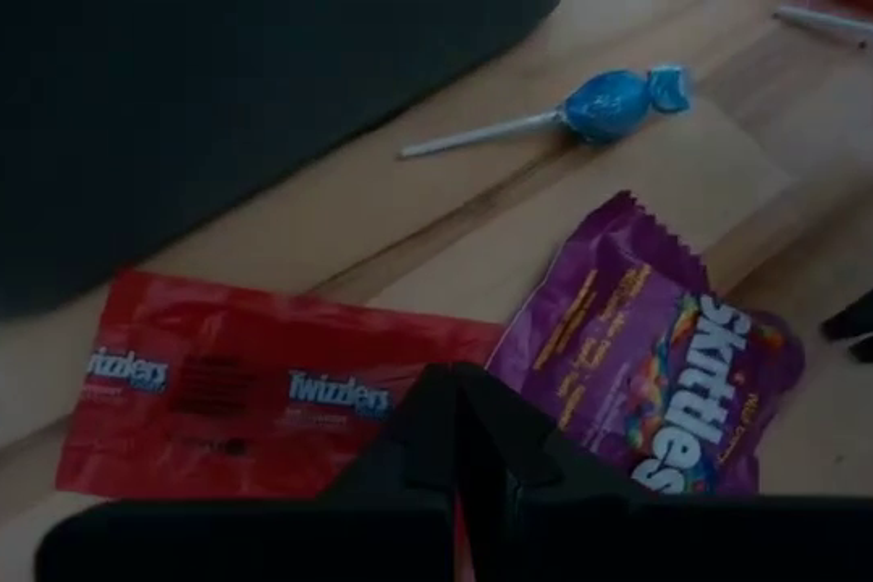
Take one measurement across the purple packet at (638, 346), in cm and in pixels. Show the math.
Actual size ≈ 7.2 cm
Opposite edges: (546, 271), (758, 444)
Size in the image = √((758 - 546)² + (444 - 271)²) = 274 px
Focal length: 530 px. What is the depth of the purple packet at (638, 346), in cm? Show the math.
Distance from the camera = focal length × actual size / size in the image = 530 × 7.2 / 274 = 13.9 cm
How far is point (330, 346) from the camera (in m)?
0.14
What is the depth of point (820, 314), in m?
0.15
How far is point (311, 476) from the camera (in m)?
0.13
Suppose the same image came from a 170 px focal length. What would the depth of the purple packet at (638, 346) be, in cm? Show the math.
Distance from the camera = focal length × actual size / size in the image = 170 × 7.2 / 274 = 4.5 cm
